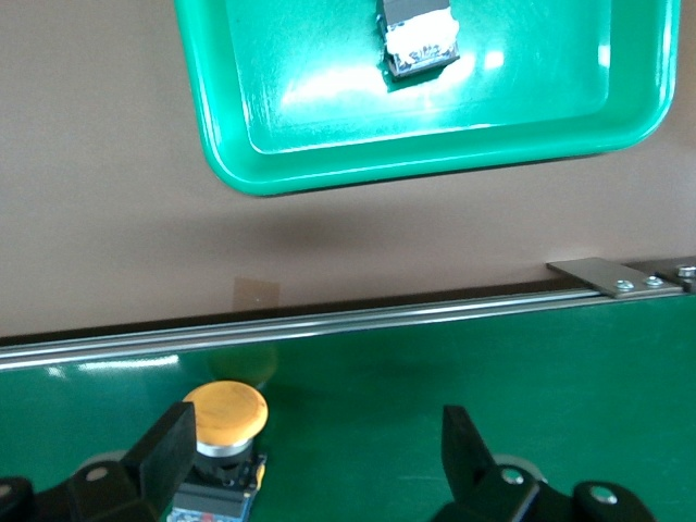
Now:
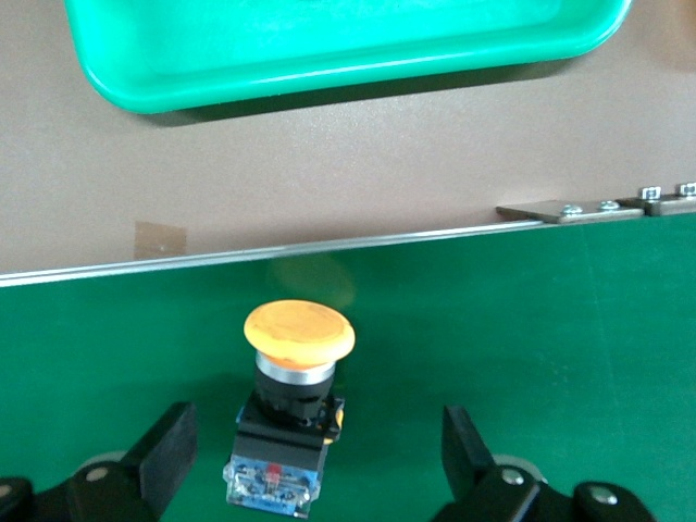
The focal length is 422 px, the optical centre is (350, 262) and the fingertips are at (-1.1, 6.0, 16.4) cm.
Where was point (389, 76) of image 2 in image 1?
[457, 167]
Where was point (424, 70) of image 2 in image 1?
[489, 161]
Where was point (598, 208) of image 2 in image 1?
[644, 283]
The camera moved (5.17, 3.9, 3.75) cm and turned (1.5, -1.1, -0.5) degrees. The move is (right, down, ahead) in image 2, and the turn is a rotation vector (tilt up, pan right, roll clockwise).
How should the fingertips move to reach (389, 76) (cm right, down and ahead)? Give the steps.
Match in image 1: (457, 167)
Lens distortion: small
Without the rotation = (457, 167) rotated by (-1.5, 1.1, 0.5) degrees = (466, 179)
Parallax in y = 179 - 76 = 103 px
Pixels from centre = 179 - 262 = -83 px
Depth = (focal length · move down - pixels from centre · move ahead) / parallax = (422 · 3.9 - (-83) · 3.75) / 103 = (1645.8 - (-311.25)) / 103 = 1957.05 / 103 = 19.0 cm
Right of the camera = (x - centre x) · depth / focal length = (389 - 350) · 19.0 / 422 = 1.8 cm
Down from the camera = (y - centre y) · depth / focal length = (76 - 262) · 19.0 / 422 = -8.4 cm
From the fingertips = (right, down, depth) - fingertips = (1.8, -8.4, 19.0) - (-1.1, 6.0, 16.4) = (2.9, -14.4, 2.6) cm
Between the fingers? no
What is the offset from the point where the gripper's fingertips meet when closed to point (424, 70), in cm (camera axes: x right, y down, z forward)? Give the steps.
Match in image 1: (489, 161)
Lens distortion: small
Without the rotation = (489, 161) rotated by (-1.5, 1.1, 0.5) degrees = (498, 173)
Parallax in y = 173 - 70 = 103 px
Pixels from centre = 173 - 262 = -89 px
Depth = (focal length · move down - pixels from centre · move ahead) / parallax = (422 · 3.9 - (-89) · 3.75) / 103 = (1645.8 - (-333.75)) / 103 = 1979.55 / 103 = 19.2 cm
Right of the camera = (x - centre x) · depth / focal length = (424 - 350) · 19.2 / 422 = 3.4 cm
Down from the camera = (y - centre y) · depth / focal length = (70 - 262) · 19.2 / 422 = -8.7 cm
From the fingertips = (right, down, depth) - fingertips = (3.4, -8.7, 19.2) - (-1.1, 6.0, 16.4) = (4.5, -14.7, 2.8) cm
Between the fingers? no
